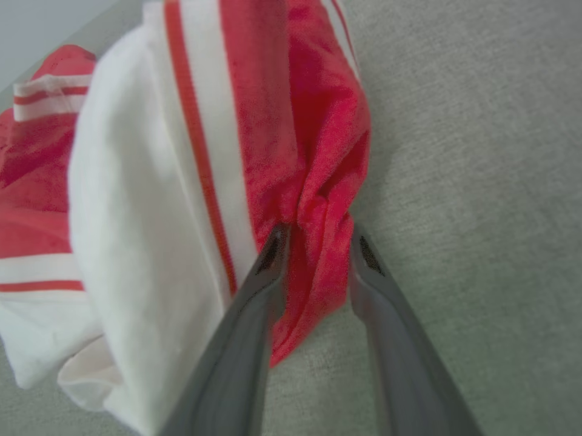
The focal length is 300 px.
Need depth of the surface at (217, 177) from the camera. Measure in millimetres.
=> It's 86 mm away.
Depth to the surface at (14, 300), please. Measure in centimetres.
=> Somewhere near 11.5 cm.
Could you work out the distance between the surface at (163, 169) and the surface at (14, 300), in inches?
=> The distance is about 3.6 in.
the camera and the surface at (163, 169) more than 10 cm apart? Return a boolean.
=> false
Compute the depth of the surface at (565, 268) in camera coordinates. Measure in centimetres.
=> 9.0 cm from the camera.
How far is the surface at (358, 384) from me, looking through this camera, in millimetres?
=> I'd say 110 mm.
